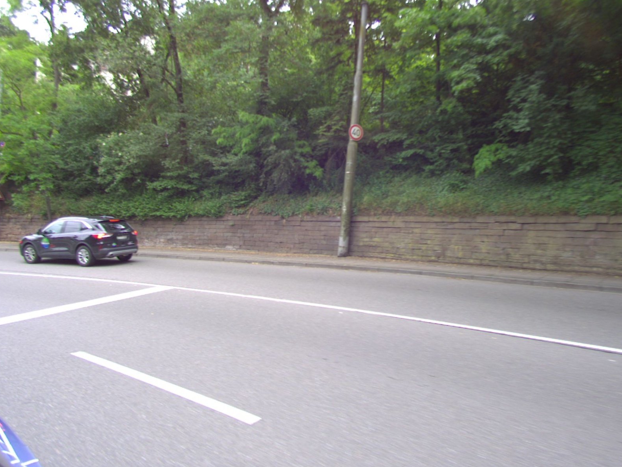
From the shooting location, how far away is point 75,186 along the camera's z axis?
74.5 feet

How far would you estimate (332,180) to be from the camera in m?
17.1

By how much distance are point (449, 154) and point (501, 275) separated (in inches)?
254

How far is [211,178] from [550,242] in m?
15.1

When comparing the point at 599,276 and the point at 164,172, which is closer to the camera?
the point at 599,276

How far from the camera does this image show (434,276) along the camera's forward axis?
1007cm

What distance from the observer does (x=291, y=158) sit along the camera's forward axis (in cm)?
1670

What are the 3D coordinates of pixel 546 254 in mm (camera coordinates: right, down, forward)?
(6690, 564, 11148)

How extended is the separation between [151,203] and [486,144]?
52.2 feet

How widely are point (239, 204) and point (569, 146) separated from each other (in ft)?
42.7

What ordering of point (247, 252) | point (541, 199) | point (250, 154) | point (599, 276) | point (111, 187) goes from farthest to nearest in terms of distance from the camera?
point (111, 187), point (250, 154), point (247, 252), point (541, 199), point (599, 276)

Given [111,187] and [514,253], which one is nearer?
[514,253]

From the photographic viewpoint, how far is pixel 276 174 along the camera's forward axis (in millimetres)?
19555

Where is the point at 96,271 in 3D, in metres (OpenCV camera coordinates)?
(-6.66, 1.16, 12.14)

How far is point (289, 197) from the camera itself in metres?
17.4

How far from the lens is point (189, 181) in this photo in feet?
67.8

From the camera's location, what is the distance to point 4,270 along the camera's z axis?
12813 mm

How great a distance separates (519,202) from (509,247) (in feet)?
4.52

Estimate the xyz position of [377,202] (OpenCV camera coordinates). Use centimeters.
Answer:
(254, -115, 1490)

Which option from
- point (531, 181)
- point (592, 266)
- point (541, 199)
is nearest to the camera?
point (592, 266)

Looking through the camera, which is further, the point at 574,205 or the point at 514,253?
the point at 514,253

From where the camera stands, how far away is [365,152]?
59.7ft

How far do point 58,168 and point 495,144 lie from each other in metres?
21.8
